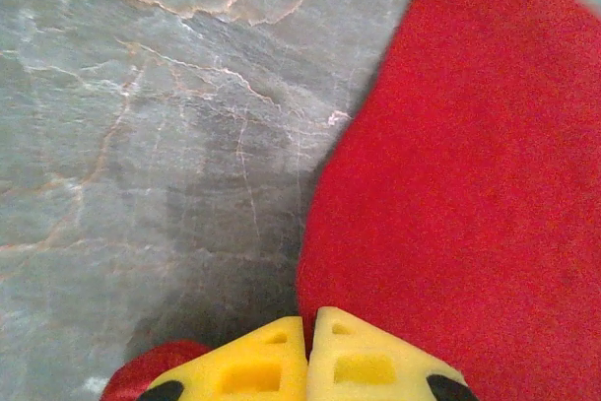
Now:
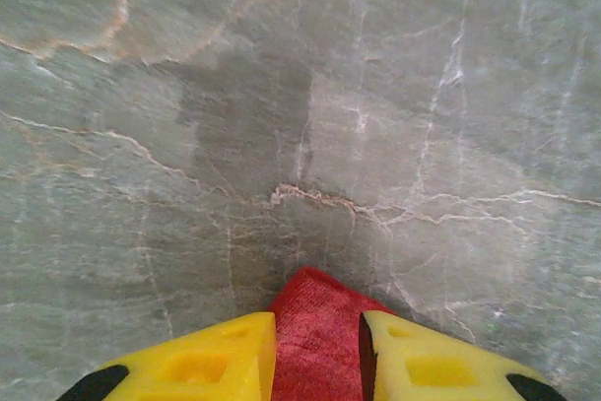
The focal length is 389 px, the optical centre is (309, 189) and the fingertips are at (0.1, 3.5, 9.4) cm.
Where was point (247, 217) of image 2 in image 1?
[312, 133]
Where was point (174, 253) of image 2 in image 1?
[261, 157]
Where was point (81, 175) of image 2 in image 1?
[203, 98]
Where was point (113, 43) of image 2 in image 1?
[231, 10]
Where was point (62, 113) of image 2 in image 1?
[195, 55]
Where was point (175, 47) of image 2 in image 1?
[270, 14]
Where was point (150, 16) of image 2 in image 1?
out of view
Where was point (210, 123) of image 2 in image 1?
[290, 65]
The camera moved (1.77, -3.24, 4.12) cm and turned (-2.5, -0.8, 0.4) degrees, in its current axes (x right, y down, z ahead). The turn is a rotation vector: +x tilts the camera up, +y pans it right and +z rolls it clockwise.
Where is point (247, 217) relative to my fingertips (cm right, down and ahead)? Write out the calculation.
Match in image 1: (312, 133)
Lens distortion: small
Without the rotation = (312, 133) rotated by (2.5, 0.8, -0.4) degrees = (317, 116)
Shift in y = 116 - 217 = -101 px
Pixels from centre = 116 - 189 = -73 px
Depth = (focal length * move down - pixels from centre * move ahead) / shift = (389 * (-3.24) - (-73) * 4.12) / (-101) = (-1260.36 - (-300.76)) / (-101) = -959.6 / (-101) = 9.5 cm
Right of the camera = (x - centre x) * depth / focal length = (247 - 309) * 9.5 / 389 = -1.5 cm
Down from the camera = (y - centre y) * depth / focal length = (217 - 189) * 9.5 / 389 = 0.7 cm
From the fingertips = (right, down, depth) - fingertips = (-1.5, 0.7, 9.5) - (0.1, 3.5, 9.4) = (-1.6, -2.8, 0.1) cm
If I closed now, would that point be between the fingertips? no
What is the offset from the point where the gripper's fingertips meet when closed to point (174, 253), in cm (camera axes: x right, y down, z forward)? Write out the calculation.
Match in image 1: (261, 157)
Lens distortion: small
Without the rotation = (261, 157) rotated by (2.5, 0.8, -0.4) degrees = (266, 140)
Shift in y = 140 - 253 = -113 px
Pixels from centre = 140 - 189 = -49 px
Depth = (focal length * move down - pixels from centre * move ahead) / shift = (389 * (-3.24) - (-49) * 4.12) / (-113) = (-1260.36 - (-201.88)) / (-113) = -1058.48 / (-113) = 9.4 cm
Right of the camera = (x - centre x) * depth / focal length = (174 - 309) * 9.4 / 389 = -3.3 cm
Down from the camera = (y - centre y) * depth / focal length = (253 - 189) * 9.4 / 389 = 1.5 cm
From the fingertips = (right, down, depth) - fingertips = (-3.3, 1.5, 9.4) - (0.1, 3.5, 9.4) = (-3.4, -2.0, 0.0) cm
If I closed now, would that point be between the fingertips? maybe
